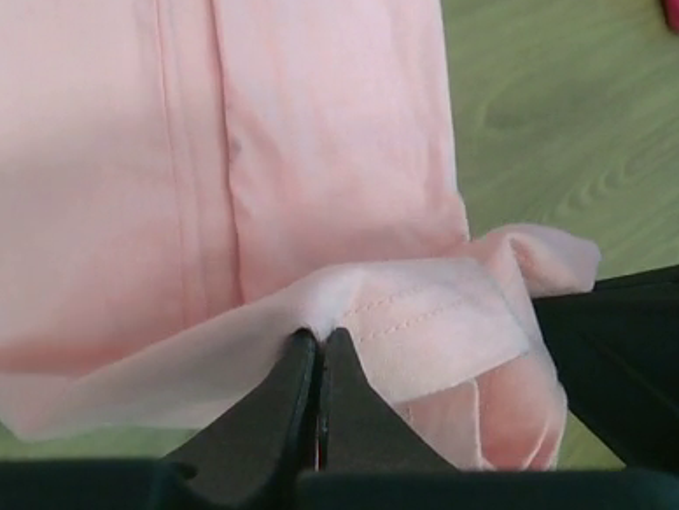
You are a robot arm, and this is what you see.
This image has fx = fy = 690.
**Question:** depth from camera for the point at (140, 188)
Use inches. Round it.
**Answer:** 10 inches

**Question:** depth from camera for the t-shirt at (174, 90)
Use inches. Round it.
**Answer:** 10 inches

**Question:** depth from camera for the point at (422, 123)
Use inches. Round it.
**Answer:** 13 inches

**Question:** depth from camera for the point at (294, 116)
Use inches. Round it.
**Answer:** 12 inches

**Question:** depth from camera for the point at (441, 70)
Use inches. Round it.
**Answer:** 14 inches

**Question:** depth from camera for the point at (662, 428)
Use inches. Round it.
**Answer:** 8 inches

